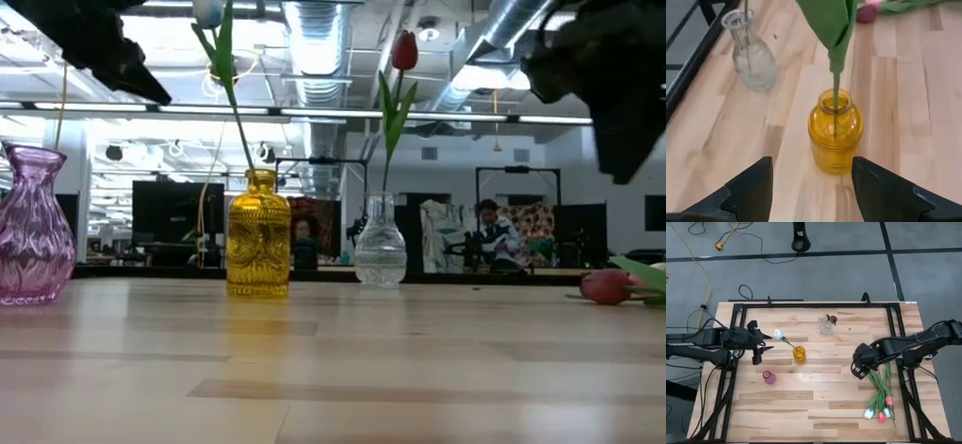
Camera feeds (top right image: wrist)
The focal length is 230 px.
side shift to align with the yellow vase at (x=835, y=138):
Right by 37 mm.
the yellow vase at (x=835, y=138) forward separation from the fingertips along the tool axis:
133 mm.
